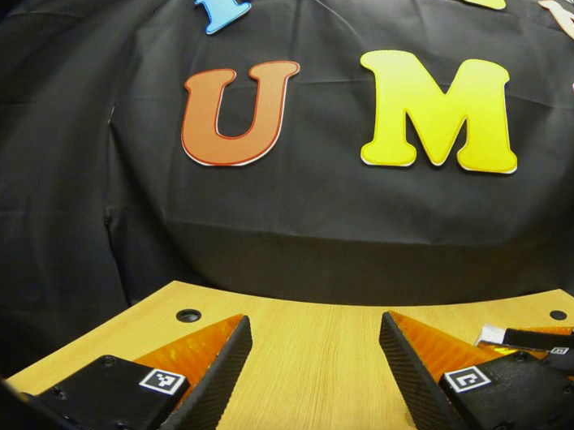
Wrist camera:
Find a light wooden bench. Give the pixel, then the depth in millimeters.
(314, 335), 390mm
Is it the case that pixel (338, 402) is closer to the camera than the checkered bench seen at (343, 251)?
No checkered bench in view.
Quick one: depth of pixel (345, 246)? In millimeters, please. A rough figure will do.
About 474mm.
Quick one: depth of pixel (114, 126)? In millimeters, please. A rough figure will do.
About 527mm.
